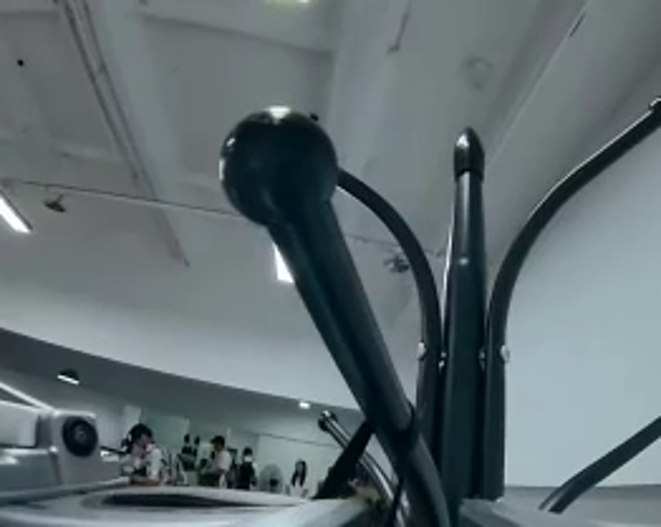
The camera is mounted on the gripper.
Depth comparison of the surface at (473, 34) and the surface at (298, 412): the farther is the surface at (298, 412).
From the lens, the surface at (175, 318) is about 3.98 meters away.
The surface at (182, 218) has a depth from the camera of 3.60 meters.
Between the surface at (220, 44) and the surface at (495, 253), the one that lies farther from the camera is the surface at (495, 253).
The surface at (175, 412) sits 4.36 meters from the camera.
